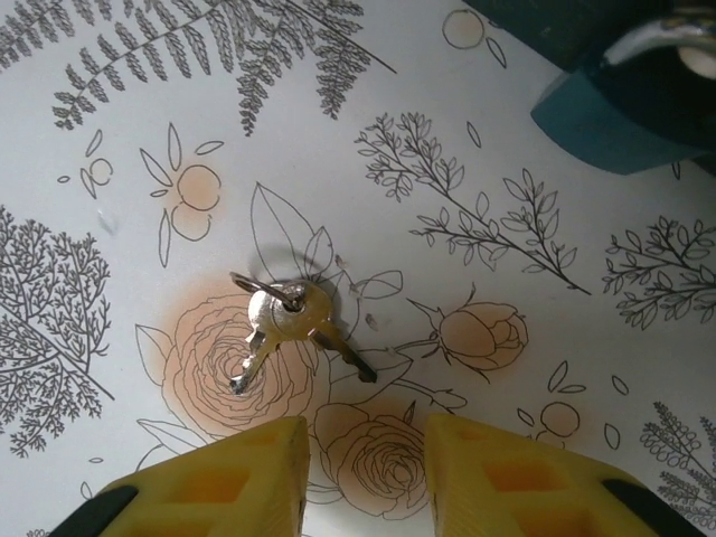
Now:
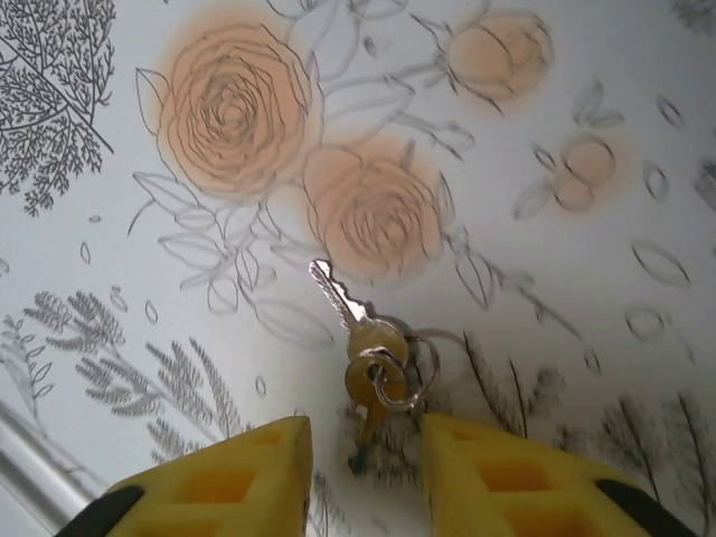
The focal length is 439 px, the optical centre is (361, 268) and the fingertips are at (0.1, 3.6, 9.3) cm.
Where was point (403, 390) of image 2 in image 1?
out of view
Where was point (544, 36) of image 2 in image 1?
[519, 321]
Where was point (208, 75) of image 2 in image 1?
[213, 335]
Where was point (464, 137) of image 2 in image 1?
[457, 398]
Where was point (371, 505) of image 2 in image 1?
out of view
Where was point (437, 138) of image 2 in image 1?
[434, 398]
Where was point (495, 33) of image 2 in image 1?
[478, 316]
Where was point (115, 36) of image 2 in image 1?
[110, 293]
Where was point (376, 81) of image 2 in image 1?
[377, 350]
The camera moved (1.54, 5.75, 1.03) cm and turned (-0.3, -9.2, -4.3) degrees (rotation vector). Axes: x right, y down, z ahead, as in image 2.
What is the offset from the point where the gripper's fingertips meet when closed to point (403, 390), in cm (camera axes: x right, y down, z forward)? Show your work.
Match in image 1: out of view, so can't triangulate
Depth ≈ 9.3 cm
Right of the camera = (x − centre x) × depth / focal length = (403 − 361) × 9.3 / 439 = 0.9 cm
Down from the camera = (y − centre y) × depth / focal length = (390 − 268) × 9.3 / 439 = 2.6 cm
Offset = (right, down, depth) − fingertips = (0.9, 2.6, 9.3) − (0.1, 3.6, 9.3) = (0.8, -1.0, 0.0) cm
Between the fingers? yes
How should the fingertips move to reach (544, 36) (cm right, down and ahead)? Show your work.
Match in image 1: (519, 321)
Lens distortion: small
Corrected for the turn = (519, 321) rotated by (0.3, 9.2, 4.3) degrees = (599, 338)
Shift in y = 338 − 36 = 302 px
Pixels from centre = 338 − 268 = 70 px
Depth = (focal length × move down − pixels from centre × move ahead) / shift = (439 × 5.75 − 70 × 1.03) / 302 = (2524.25 − 72.1) / 302 = 2452.15 / 302 = 8.1 cm
Right of the camera = (x − centre x) × depth / focal length = (544 − 361) × 8.1 / 439 = 3.4 cm
Down from the camera = (y − centre y) × depth / focal length = (36 − 268) × 8.1 / 439 = -4.3 cm
Offset = (right, down, depth) − fingertips = (3.4, -4.3, 8.1) − (0.1, 3.6, 9.3) = (3.3, -7.9, -1.2) cm
Between the fingers? no
